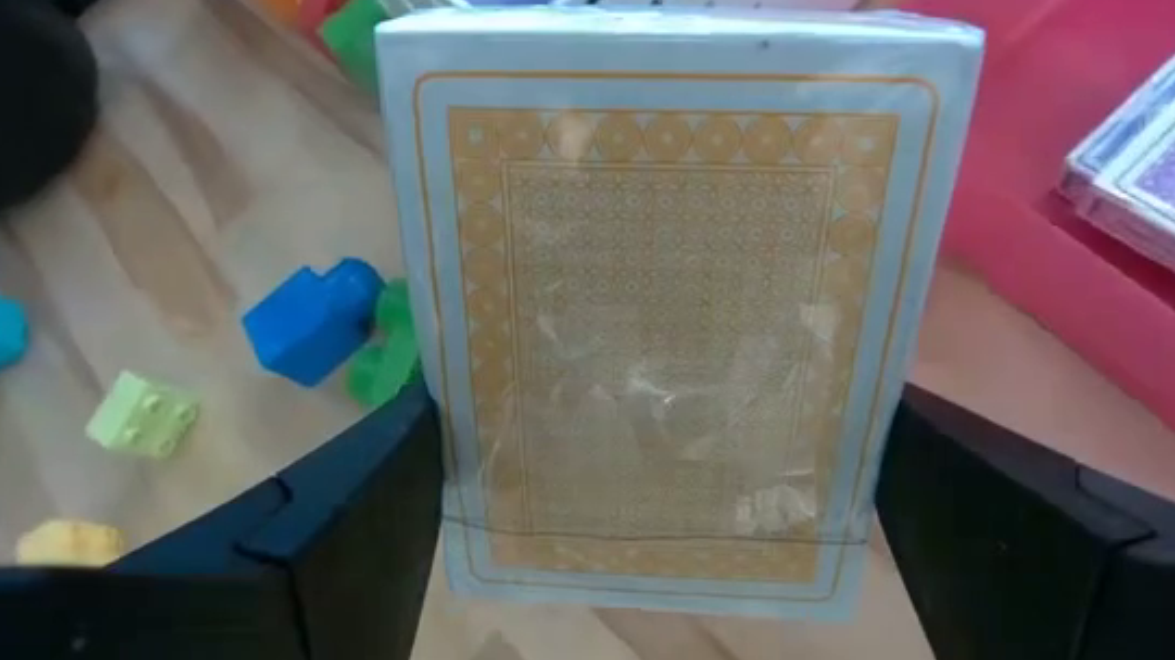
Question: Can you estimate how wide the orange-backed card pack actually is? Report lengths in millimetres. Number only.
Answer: 63

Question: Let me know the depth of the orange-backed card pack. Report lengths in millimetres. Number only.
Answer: 89

